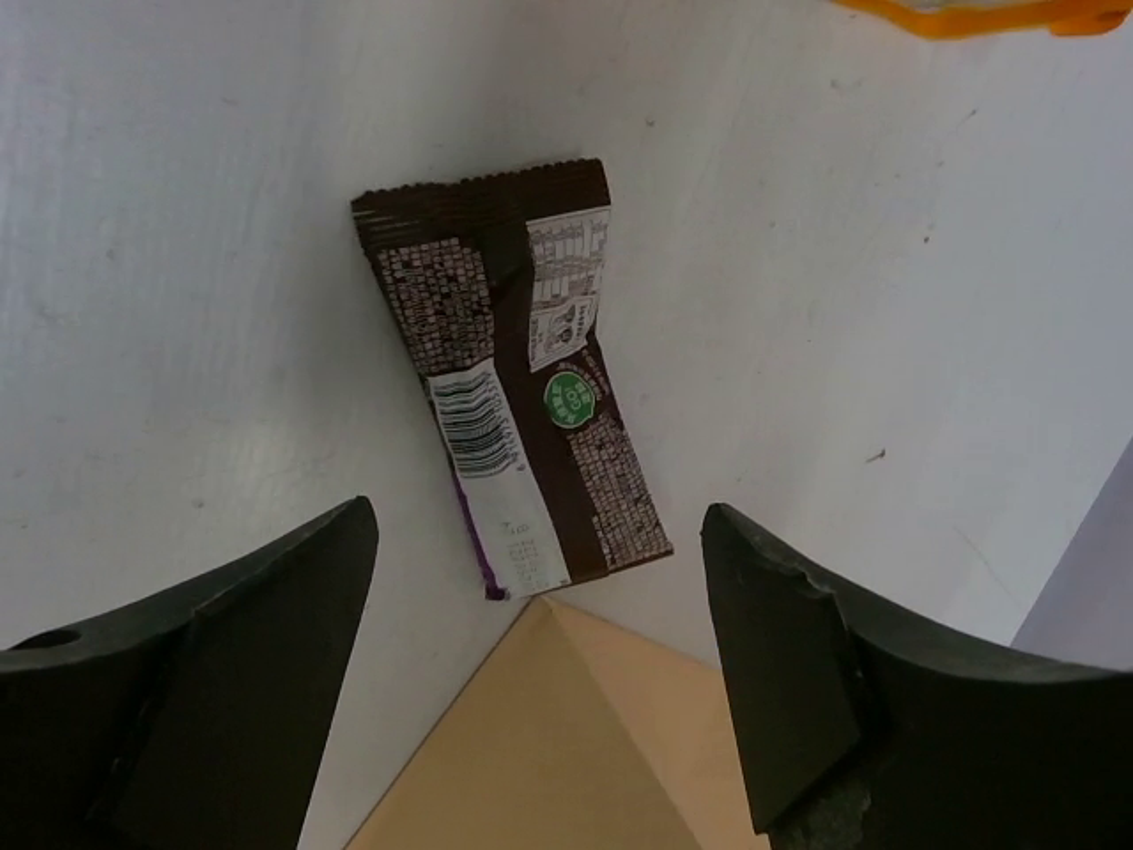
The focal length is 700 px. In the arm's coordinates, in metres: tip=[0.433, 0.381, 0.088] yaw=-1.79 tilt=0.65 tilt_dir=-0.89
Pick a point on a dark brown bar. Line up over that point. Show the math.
Dark brown bar: at (523, 408)
Spot straight below the gripper: (478, 443)
Error right in the picture: about 0.014 m
Error up in the picture: about 0.006 m
Picture right, in the arm's axes = (cos(yaw), sin(yaw)) = (cos(-1.79), sin(-1.79)) = (-0.217, -0.976)
Picture up, in the arm's axes = (-sin(yaw), cos(yaw)) = (0.976, -0.217)
Move = error right * picture right + error up * picture up = 0.014 * (-0.217, -0.976) + 0.006 * (0.976, -0.217) = (0.003, -0.015) m
Target = tip + move = (0.433, 0.381) + (0.003, -0.015) = (0.436, 0.366) m
Distance to move = sqrt(0.003^2 + (-0.015)^2) = 0.015 m
Lined up already (within 0.02 m)? 0.015 < 0.02, so yes
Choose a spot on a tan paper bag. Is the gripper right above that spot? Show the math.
Tan paper bag: at (567, 746)
Spot straight below the gripper: (478, 443)
Error right in the picture: about 0.013 m
Error up in the picture: about -0.084 m
Picture right, in the arm's axes = (cos(yaw), sin(yaw)) = (cos(-1.79), sin(-1.79)) = (-0.217, -0.976)
Picture up, in the arm's axes = (-sin(yaw), cos(yaw)) = (0.976, -0.217)
Move = error right * picture right + error up * picture up = 0.013 * (-0.217, -0.976) + (-0.084) * (0.976, -0.217) = (-0.085, 0.006) m
Target = tip + move = (0.433, 0.381) + (-0.085, 0.006) = (0.348, 0.387) m
Distance to move = sqrt((-0.085)^2 + 0.006^2) = 0.085 m
Lined up (within 0.02 m)? 0.085 >= 0.02, so no
